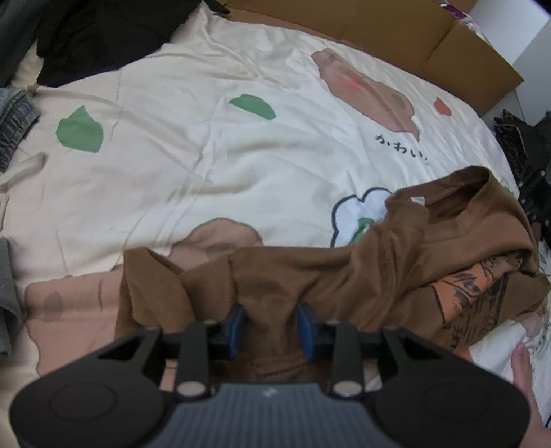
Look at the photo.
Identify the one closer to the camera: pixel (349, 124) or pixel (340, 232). Pixel (340, 232)
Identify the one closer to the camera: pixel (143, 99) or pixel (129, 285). Pixel (129, 285)
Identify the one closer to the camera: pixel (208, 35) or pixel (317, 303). Pixel (317, 303)
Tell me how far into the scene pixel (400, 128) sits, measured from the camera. About 33.9 centimetres
